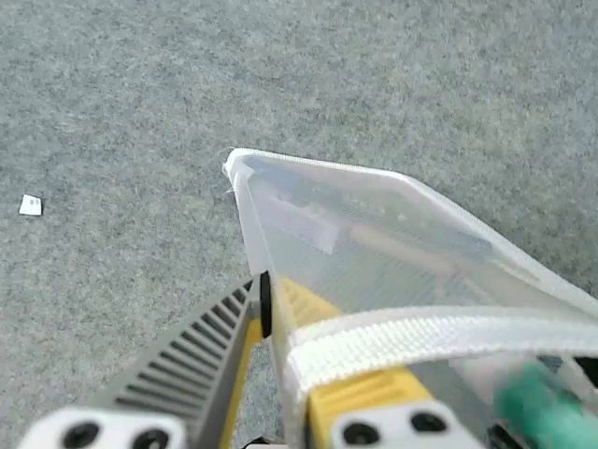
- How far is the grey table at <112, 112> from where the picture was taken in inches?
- 11.7 inches
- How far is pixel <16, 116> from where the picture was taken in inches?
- 11.6 inches
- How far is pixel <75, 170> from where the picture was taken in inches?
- 11.3 inches
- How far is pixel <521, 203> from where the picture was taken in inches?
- 11.5 inches
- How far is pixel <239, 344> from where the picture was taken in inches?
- 4.1 inches
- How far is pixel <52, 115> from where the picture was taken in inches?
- 11.6 inches
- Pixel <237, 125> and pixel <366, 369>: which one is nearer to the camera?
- pixel <366, 369>
